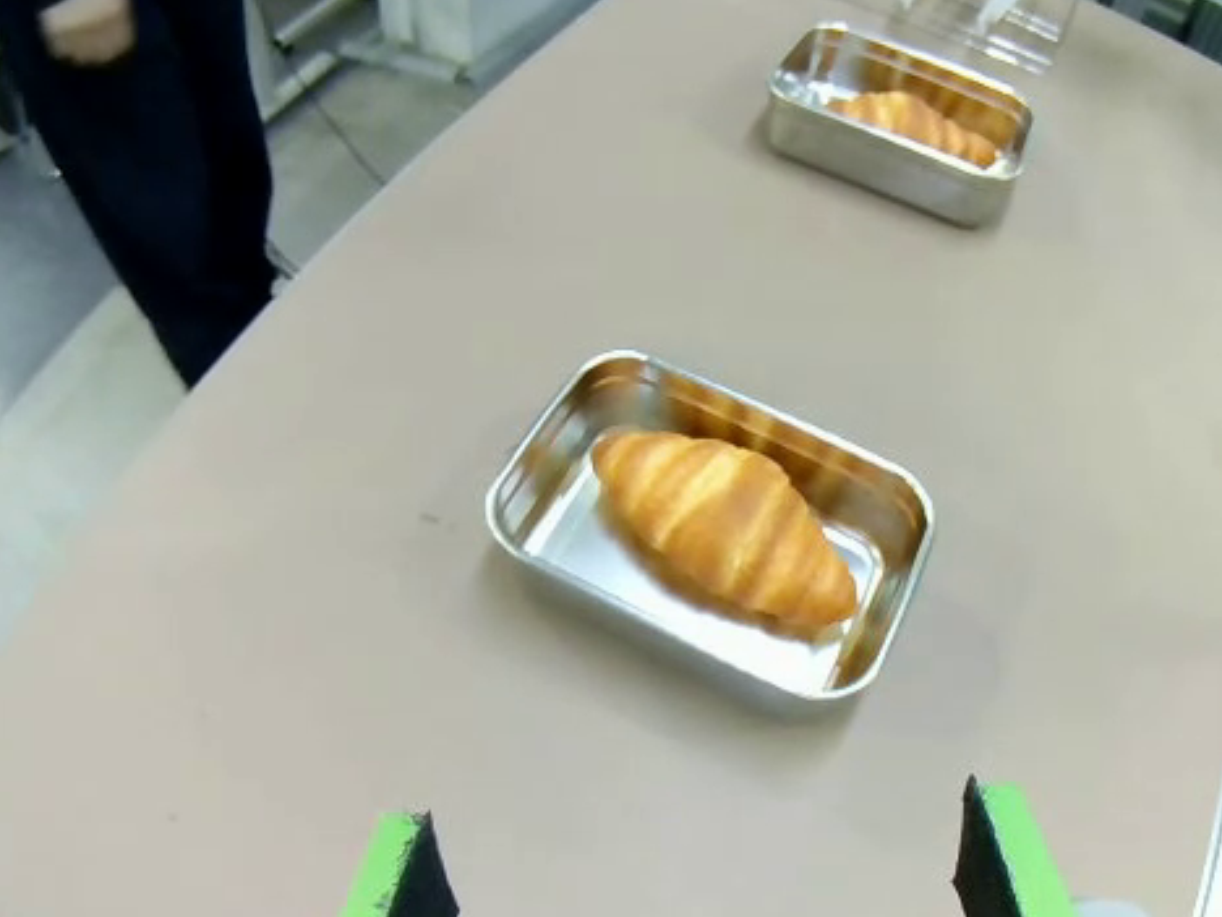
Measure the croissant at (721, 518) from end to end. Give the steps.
Real size ≈ 14.3 cm
Edges: (593, 454), (852, 584)
Size in pixels = √((852 − 593)² + (584 − 454)²) = 290 px
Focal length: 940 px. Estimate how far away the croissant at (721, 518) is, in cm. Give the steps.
Depth = focal length × real size ÷ size in pixels = 940 × 14.3 ÷ 290 = 46.4 cm
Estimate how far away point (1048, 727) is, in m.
0.45
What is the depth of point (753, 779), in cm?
42.3
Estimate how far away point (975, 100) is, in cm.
61.6
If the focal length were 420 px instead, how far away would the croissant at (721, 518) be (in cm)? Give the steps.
Depth = focal length × real size ÷ size in pixels = 420 × 14.3 ÷ 290 = 20.7 cm
